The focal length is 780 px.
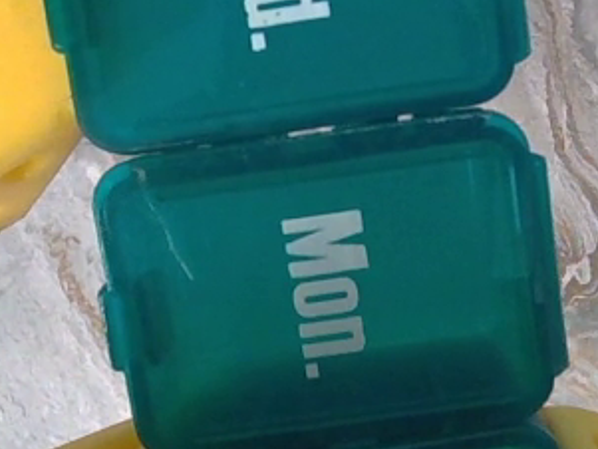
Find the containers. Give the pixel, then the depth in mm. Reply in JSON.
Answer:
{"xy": [304, 96], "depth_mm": 65}

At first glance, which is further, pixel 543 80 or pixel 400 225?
pixel 543 80

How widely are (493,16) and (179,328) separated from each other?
39mm

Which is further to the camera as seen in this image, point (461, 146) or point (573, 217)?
point (573, 217)

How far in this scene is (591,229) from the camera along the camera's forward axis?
252 mm

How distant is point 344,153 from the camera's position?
0.219ft

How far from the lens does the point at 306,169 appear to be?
67mm

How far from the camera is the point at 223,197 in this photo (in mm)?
68

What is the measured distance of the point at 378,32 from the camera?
63mm

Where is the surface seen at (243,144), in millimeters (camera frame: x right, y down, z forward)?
(-5, -7, 69)

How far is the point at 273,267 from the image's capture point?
0.226 feet

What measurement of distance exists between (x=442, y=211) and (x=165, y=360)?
0.028m

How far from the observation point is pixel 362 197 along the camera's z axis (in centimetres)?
6.7

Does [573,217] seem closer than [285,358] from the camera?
No

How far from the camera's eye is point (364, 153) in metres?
0.066

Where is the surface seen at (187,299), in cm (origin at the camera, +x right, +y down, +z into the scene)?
(-1.0, 0.6, 7.0)
